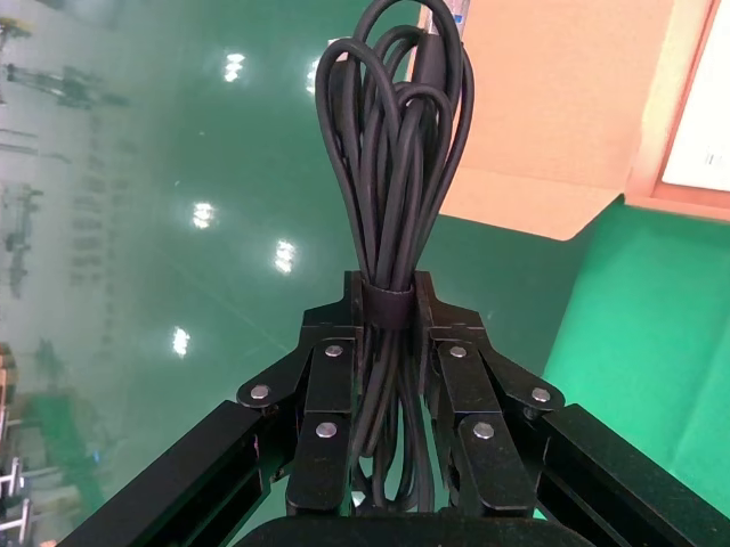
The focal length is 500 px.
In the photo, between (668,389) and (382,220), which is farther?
(668,389)

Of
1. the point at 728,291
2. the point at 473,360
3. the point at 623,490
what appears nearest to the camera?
the point at 623,490

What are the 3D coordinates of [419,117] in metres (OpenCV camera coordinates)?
(0.015, -0.043, 0.136)

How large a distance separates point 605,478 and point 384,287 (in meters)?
0.080

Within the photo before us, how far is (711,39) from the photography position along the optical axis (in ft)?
1.151

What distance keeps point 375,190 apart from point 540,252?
0.327 meters

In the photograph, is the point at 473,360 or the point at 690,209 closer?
the point at 473,360

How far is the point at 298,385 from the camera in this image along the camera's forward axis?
0.370 feet

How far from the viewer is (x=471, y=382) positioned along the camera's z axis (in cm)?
10.9

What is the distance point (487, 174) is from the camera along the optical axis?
18.48 inches

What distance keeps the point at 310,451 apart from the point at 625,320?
1.196ft

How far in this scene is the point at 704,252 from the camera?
0.353 m

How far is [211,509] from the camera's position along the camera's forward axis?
0.293 feet

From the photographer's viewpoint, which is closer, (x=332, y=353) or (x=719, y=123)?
(x=332, y=353)

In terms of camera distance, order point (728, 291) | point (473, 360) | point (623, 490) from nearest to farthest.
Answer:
point (623, 490) → point (473, 360) → point (728, 291)

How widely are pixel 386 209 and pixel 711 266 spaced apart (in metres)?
0.315

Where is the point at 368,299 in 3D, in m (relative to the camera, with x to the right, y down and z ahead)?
(0.001, 0.008, 0.153)

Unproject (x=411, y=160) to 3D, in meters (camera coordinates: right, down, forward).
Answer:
(0.013, -0.032, 0.139)

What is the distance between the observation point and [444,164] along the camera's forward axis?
0.148 meters

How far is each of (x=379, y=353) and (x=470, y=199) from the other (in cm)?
35.5

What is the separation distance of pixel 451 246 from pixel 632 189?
0.567 ft

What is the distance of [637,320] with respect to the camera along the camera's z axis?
379 mm

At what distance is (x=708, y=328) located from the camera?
34.8 centimetres
